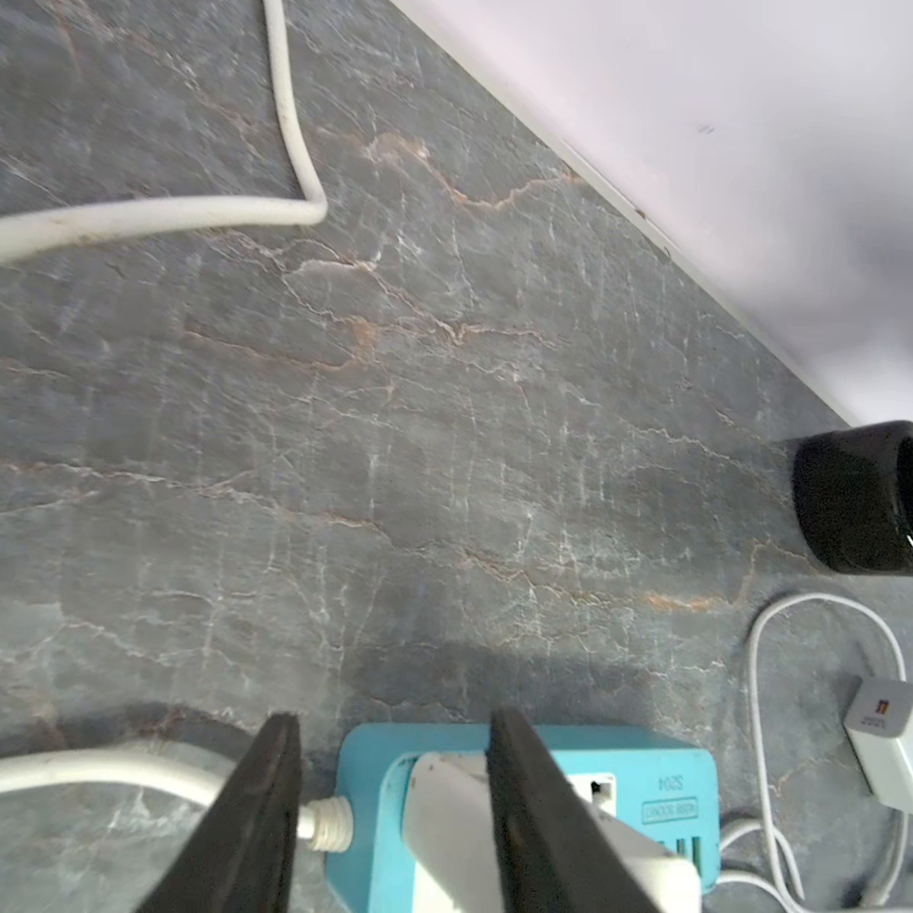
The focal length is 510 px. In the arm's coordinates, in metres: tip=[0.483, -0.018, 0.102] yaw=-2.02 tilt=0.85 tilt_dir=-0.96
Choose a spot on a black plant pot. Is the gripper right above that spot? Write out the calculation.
Black plant pot: pixel (877, 483)
Where the gripper would land: (384, 740)
Error right in the picture ≈ 0.348 m
Error up in the picture ≈ 0.079 m
Picture right, in the arm's axes = (cos(yaw), sin(yaw)) = (cos(-2.02), sin(-2.02)) = (-0.434, -0.901)
Picture up, in the arm's axes = (-sin(yaw), cos(yaw)) = (0.901, -0.434)
Move = error right × picture right + error up × picture up = 0.348 × (-0.434, -0.901) + 0.079 × (0.901, -0.434) = (-0.080, -0.348) m
New position = tip + move = (0.483, -0.018) + (-0.080, -0.348) = (0.403, -0.366) m
Distance to move = √((-0.080)² + (-0.348)²) = 0.357 m
Lined up (within 0.02 m)? 0.357 ≥ 0.02, so no
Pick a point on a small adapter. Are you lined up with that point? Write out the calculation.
Small adapter: pixel (898, 743)
Where the gripper would land: (384, 740)
Error right in the picture ≈ 0.370 m
Error up in the picture ≈ -0.060 m
Picture right, in the arm's axes = (cos(yaw), sin(yaw)) = (cos(-2.02), sin(-2.02)) = (-0.434, -0.901)
Picture up, in the arm's axes = (-sin(yaw), cos(yaw)) = (0.901, -0.434)
Move = error right × picture right + error up × picture up = 0.370 × (-0.434, -0.901) + (-0.060) × (0.901, -0.434) = (-0.215, -0.307) m
New position = tip + move = (0.483, -0.018) + (-0.215, -0.307) = (0.268, -0.325) m
Distance to move = √((-0.215)² + (-0.307)²) = 0.375 m
Lined up (within 0.02 m)? 0.375 ≥ 0.02, so no
